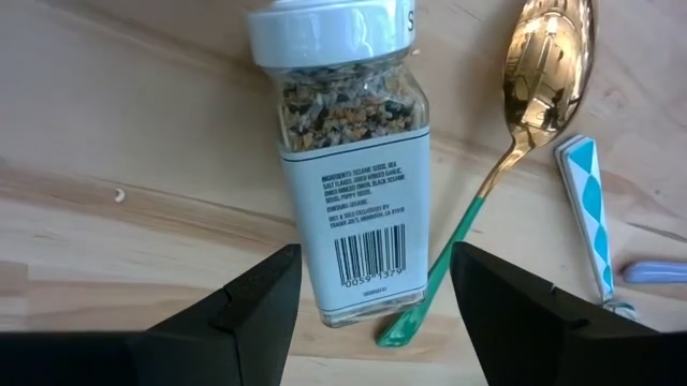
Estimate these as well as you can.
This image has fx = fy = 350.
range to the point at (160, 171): 12.7 cm
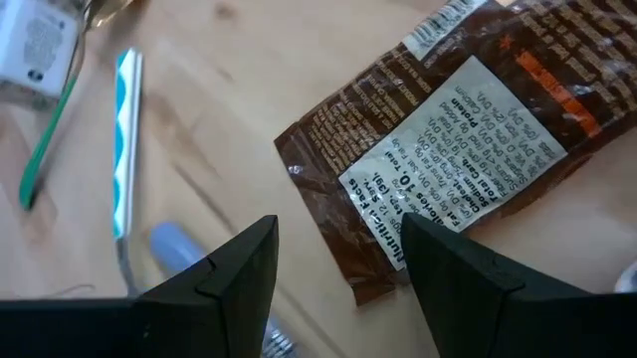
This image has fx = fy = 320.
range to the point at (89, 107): 22.6 cm
